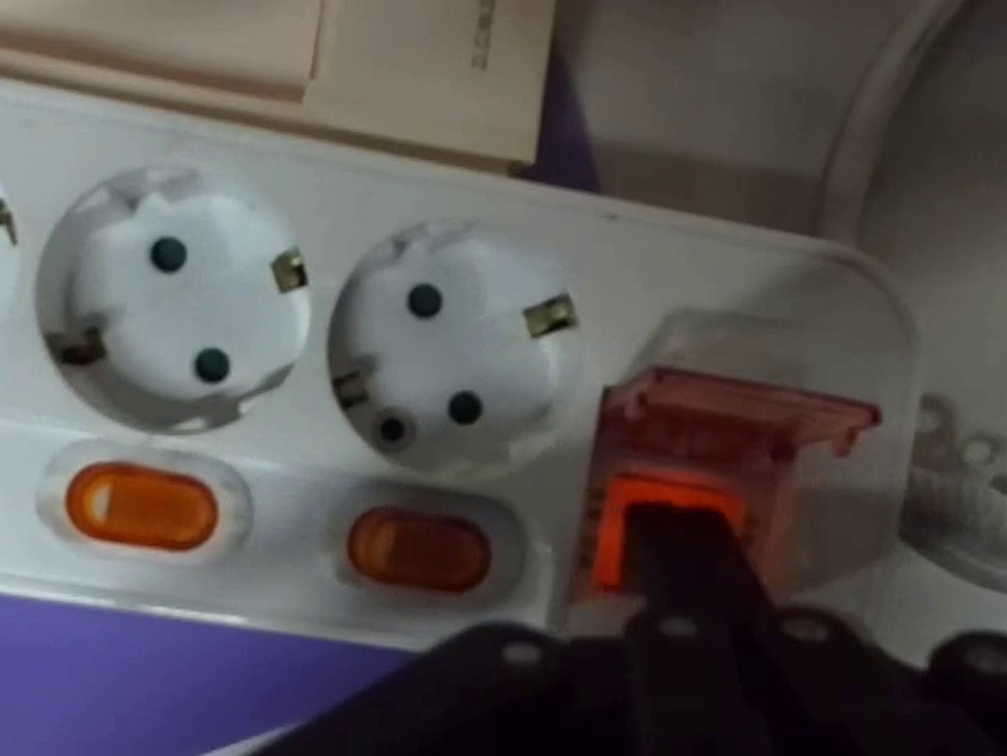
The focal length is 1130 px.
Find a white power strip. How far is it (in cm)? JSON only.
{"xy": [522, 255], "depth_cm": 17.5}
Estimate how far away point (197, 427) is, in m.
0.169
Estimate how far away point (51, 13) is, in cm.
19.4
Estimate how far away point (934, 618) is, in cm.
22.3
